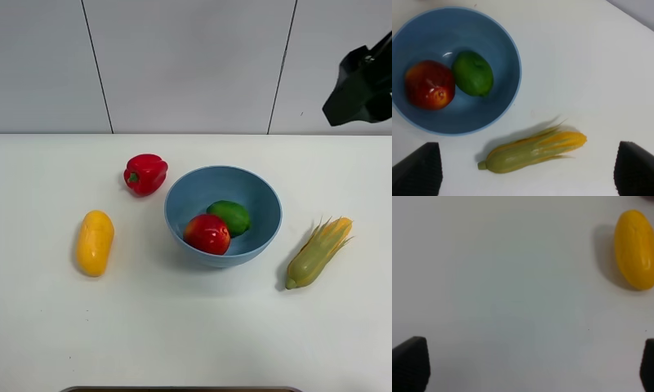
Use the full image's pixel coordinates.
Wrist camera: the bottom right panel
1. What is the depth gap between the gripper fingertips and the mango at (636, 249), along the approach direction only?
21.9 cm
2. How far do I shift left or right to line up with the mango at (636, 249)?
16.7 cm right
